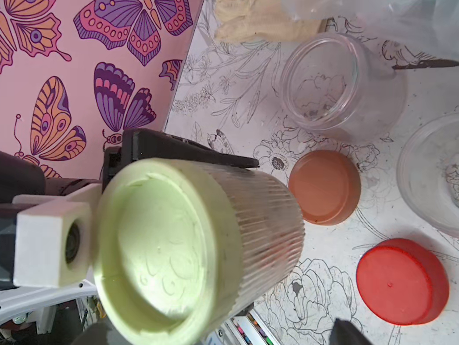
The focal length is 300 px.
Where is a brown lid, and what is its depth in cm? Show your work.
Position in the image: (323, 178)
Edge pixels: (310, 152), (343, 220)
Size in pixels = sqrt((343 - 310)^2 + (220 - 152)^2) = 76 px
Actual size ≈ 8.2 cm
Distance = focal length * actual size / size in pixels = 300 * 8.2 / 76 = 32.4 cm
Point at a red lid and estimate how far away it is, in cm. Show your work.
Position in the image: (402, 278)
Edge pixels: (380, 317), (424, 247)
Size in pixels = sqrt((424 - 380)^2 + (317 - 247)^2) = 83 px
Actual size ≈ 7.1 cm
Distance = focal length * actual size / size in pixels = 300 * 7.1 / 83 = 25.7 cm
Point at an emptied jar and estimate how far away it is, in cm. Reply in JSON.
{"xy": [343, 92], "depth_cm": 24.8}
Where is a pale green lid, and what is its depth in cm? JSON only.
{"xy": [168, 266], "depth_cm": 12.7}
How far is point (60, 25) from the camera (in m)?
0.552
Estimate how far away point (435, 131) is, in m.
0.174
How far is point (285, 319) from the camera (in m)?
0.386
